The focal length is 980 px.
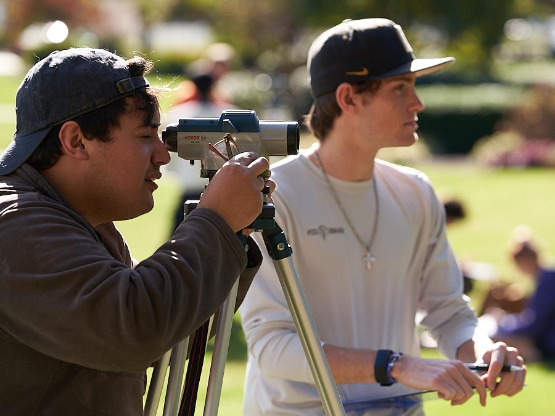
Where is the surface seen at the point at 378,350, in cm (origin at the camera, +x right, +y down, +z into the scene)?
(31, 44, 302)

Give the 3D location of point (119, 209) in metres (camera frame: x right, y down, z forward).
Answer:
(-0.37, 0.00, 2.27)

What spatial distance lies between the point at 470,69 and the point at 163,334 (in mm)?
35192

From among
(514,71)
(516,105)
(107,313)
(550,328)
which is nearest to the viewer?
(107,313)

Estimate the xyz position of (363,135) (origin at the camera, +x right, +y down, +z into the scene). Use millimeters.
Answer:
(303, -256, 3429)

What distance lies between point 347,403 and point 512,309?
5.82 meters

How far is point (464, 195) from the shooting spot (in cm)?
1702

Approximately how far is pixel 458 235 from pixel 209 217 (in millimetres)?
11801

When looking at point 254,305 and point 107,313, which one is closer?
point 107,313

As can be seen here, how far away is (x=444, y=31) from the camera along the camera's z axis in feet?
93.7

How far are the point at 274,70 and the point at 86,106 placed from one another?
1251 inches

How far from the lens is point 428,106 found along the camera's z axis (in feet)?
82.6

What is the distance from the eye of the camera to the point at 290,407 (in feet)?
10.5

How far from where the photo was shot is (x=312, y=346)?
8.19 feet

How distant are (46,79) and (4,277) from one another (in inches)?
19.1

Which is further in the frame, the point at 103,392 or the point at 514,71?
the point at 514,71

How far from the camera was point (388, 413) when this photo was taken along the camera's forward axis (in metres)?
3.08

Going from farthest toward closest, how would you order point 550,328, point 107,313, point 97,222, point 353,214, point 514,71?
point 514,71 > point 550,328 > point 353,214 > point 97,222 > point 107,313

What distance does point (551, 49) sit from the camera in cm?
5640

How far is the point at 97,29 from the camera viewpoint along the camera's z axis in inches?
1630

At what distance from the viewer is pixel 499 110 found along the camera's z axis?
80.3ft

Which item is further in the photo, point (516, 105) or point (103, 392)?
point (516, 105)

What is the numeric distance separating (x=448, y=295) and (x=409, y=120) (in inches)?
24.8
